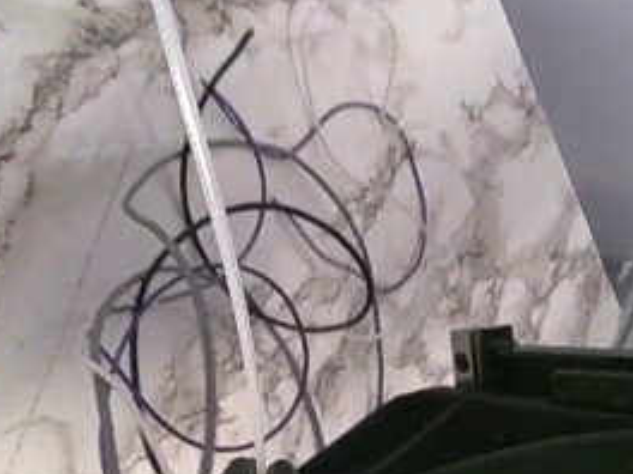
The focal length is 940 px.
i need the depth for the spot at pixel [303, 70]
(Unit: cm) about 44.1 cm
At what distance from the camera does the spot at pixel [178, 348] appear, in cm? about 35.0 cm
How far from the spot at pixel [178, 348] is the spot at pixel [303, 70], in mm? about 155 mm
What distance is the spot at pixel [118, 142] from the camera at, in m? about 0.348 m
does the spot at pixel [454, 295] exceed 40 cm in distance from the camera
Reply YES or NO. YES
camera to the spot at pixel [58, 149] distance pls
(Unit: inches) about 12.8 in
